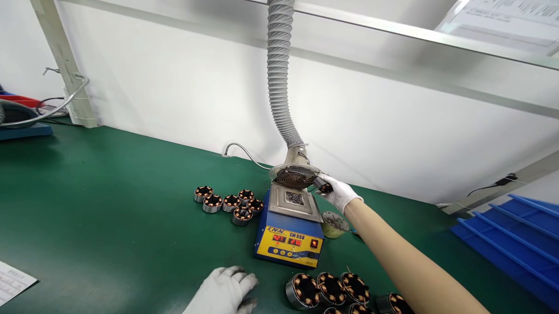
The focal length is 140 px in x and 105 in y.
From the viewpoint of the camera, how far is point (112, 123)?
0.691 m

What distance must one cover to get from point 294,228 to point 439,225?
93.2cm

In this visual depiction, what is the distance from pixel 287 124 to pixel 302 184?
0.976 ft

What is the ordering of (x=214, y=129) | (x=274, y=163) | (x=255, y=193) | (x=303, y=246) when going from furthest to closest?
(x=274, y=163) > (x=214, y=129) > (x=255, y=193) > (x=303, y=246)

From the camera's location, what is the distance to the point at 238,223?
380mm

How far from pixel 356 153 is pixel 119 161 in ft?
3.648

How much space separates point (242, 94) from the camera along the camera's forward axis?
61.3 cm

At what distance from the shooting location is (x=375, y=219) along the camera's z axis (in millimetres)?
298

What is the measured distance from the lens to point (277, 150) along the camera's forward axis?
30.04 inches

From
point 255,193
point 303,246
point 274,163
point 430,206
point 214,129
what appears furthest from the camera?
point 430,206

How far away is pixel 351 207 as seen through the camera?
0.315 m

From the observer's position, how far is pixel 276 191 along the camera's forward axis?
435 mm

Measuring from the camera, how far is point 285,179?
1.541 ft

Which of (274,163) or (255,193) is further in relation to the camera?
(274,163)

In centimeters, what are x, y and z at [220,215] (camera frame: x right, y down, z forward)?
(-17.9, 23.4, 40.5)

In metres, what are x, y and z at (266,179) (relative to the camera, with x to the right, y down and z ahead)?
(-0.061, 0.135, 0.640)

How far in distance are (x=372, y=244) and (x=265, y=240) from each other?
0.659ft

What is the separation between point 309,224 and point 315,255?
7.8 cm

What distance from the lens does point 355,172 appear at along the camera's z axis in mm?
836

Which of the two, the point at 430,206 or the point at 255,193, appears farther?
the point at 430,206

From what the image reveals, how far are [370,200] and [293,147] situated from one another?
809 millimetres

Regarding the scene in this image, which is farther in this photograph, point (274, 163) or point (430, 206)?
point (430, 206)

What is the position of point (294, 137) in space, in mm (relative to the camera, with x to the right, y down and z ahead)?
(57, -104, 589)
